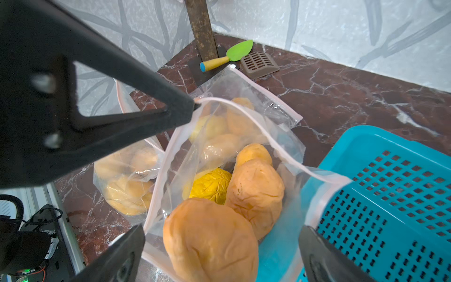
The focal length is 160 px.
### Seen from the wrist camera, if the arm fetches the wrinkled yellow potato at pixel column 254, row 151 and brings it back to the gripper's starting point, is the trip back a move to the left?
[1] no
[2] yes
2

### Which half of the picture would contain the part of the teal basket at pixel column 386, row 220, right or left, after a flip that keeps the top and bottom edges where they are?
[1] right
[2] left
2

